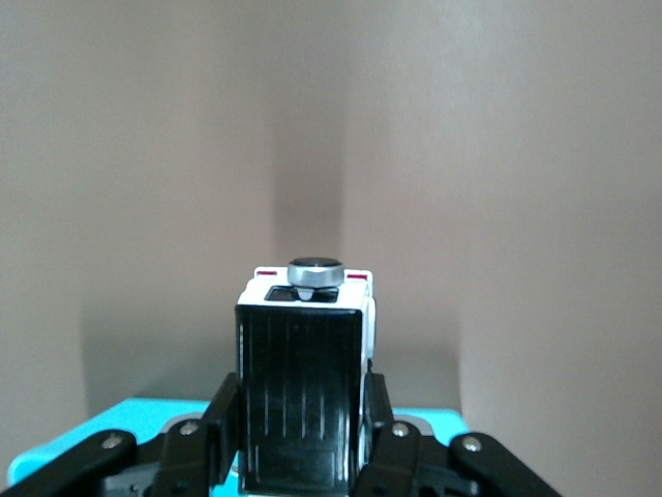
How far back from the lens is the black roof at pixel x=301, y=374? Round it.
Approx. 14 centimeters
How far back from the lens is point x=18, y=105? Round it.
Approx. 34 centimeters
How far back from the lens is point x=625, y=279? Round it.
Approx. 30 centimeters
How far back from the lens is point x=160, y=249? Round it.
Approx. 34 centimeters
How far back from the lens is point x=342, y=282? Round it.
Approx. 15 centimeters
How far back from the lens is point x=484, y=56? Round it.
Approx. 30 centimeters
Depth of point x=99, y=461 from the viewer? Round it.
Approx. 10 centimeters
